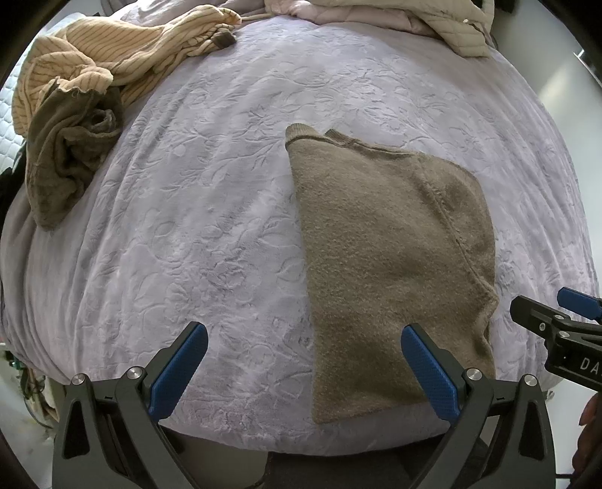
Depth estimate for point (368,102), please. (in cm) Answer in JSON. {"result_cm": 27.9}
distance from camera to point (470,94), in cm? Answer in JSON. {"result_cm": 27.9}
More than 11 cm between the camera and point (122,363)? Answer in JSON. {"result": true}
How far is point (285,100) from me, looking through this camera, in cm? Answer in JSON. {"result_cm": 28.9}
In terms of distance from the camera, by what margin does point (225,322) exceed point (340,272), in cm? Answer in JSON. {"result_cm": 5.0}
